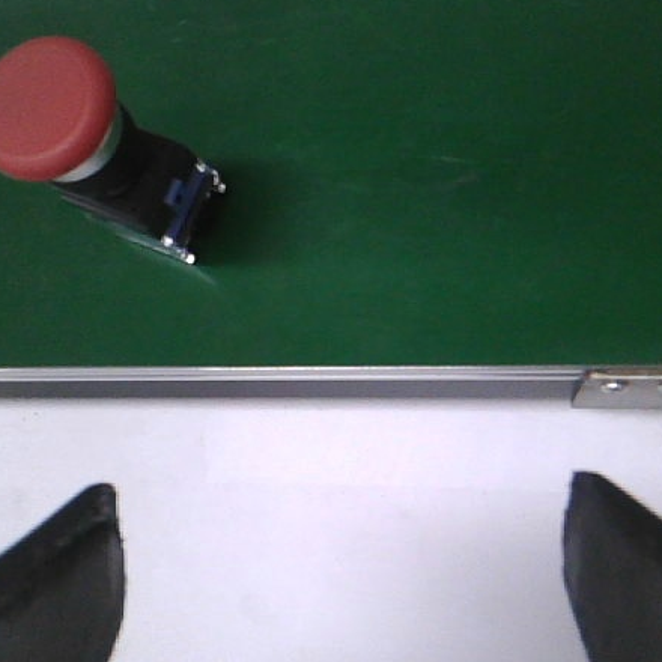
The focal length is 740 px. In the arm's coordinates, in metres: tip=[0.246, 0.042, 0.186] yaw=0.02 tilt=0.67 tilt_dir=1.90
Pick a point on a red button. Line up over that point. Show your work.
Red button: pixel (75, 133)
Where the gripper would land: (466, 537)
Gap right in the picture ~ -0.069 m
Gap up in the picture ~ 0.091 m
Picture right, in the arm's axes = (cos(yaw), sin(yaw)) = (cos(0.02), sin(0.02)) = (1.000, 0.020)
Picture up, in the arm's axes = (-sin(yaw), cos(yaw)) = (-0.020, 1.000)
Move = gap right * picture right + gap up * picture up = -0.069 * (1.000, 0.020) + 0.091 * (-0.020, 1.000) = (-0.071, 0.090) m
Goal = tip + move = (0.246, 0.042) + (-0.071, 0.090) = (0.175, 0.132) m
Length of the move = sqrt((-0.071)**2 + 0.090**2) = 0.115 m
Lined up before moving (within 0.02 m)? 0.115 >= 0.02, so no
